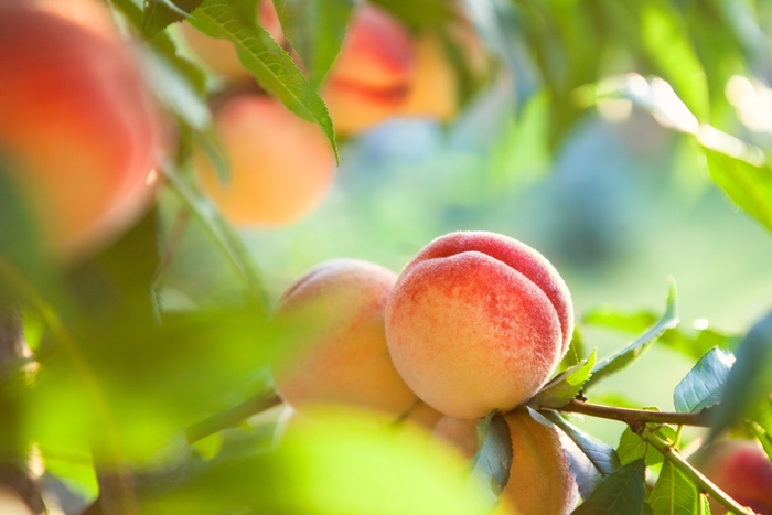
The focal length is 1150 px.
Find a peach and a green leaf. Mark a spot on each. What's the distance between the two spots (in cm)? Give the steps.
Peach: at (476, 322), depth ≈ 42.8 cm
Green leaf: at (636, 344), depth ≈ 44.3 cm
Offset in the image plane ≈ 6.3 cm
Depth offset = 44.3 − 42.8 = 1.5 cm
Total distance = √(offset in the image plane² + depth offset²) = √(6.3² + 1.5²) = 6.5 cm
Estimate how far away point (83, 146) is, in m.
0.378
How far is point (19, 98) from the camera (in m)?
0.364
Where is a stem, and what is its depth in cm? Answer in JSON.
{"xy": [636, 415], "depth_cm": 42.2}
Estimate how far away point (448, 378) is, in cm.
43.0
